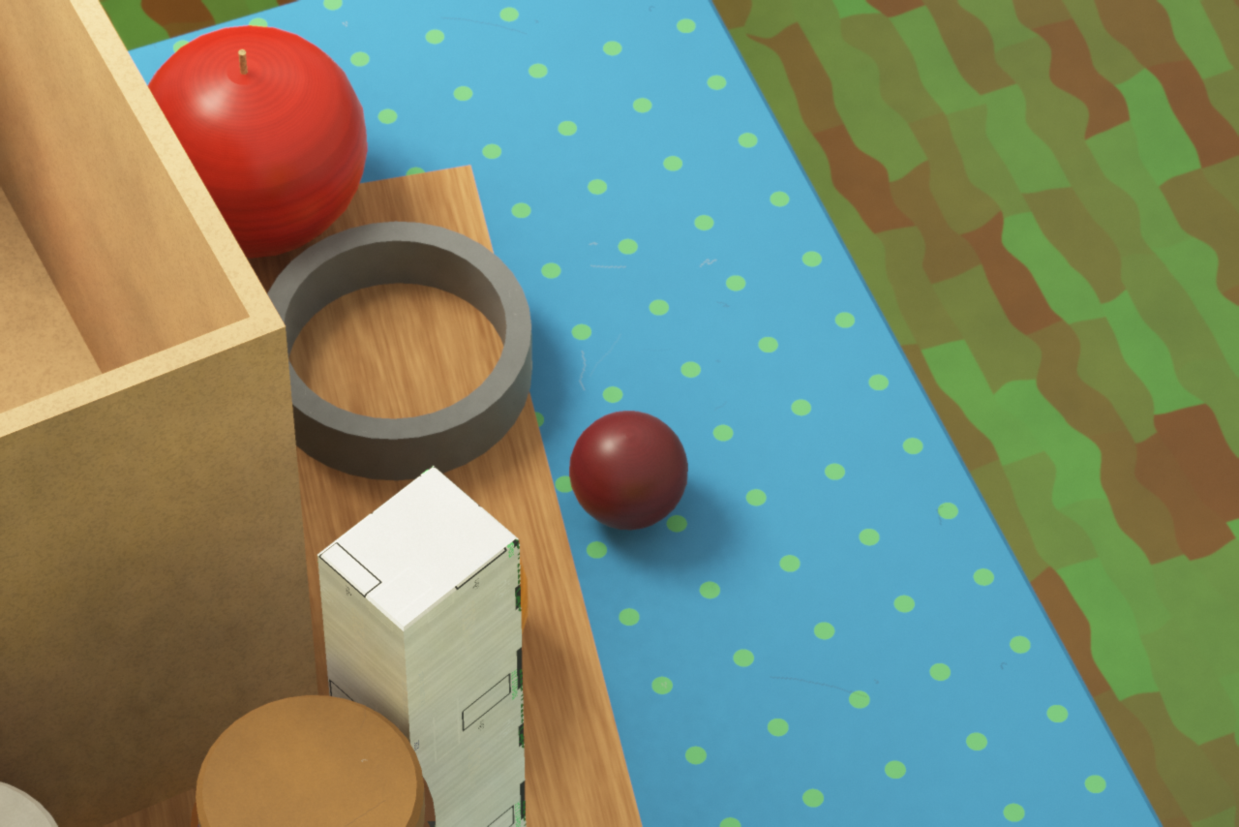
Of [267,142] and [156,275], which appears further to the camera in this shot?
[267,142]

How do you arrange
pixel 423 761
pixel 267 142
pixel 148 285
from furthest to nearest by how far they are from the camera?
1. pixel 267 142
2. pixel 148 285
3. pixel 423 761

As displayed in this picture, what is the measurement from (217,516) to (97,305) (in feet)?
0.61

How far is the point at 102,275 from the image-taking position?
1517 mm

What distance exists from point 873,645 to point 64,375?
29.5 centimetres

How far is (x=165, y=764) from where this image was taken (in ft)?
4.83

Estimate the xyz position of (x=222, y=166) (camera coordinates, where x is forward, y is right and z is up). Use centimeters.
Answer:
(156.3, -13.5, 8.4)

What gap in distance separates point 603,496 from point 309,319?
14.1 cm

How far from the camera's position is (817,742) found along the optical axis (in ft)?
4.93

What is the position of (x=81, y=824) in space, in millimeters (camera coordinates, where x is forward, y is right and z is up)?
(1476, -172, -131)

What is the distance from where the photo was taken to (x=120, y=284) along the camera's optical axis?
1.49m

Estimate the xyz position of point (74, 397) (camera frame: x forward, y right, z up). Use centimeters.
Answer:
(131.0, -15.5, 0.5)

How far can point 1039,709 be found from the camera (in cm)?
151.0

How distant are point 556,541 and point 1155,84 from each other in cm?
105.0

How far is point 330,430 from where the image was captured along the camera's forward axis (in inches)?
60.92

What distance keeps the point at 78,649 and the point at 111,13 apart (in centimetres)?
119.5

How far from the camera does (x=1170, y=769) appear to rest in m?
2.27

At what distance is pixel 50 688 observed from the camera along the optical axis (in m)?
1.41

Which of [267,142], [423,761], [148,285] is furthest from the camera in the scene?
[267,142]

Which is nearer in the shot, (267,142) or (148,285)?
(148,285)

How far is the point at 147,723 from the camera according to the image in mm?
1449

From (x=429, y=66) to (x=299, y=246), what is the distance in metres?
0.11

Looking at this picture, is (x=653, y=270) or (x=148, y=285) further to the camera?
(x=653, y=270)
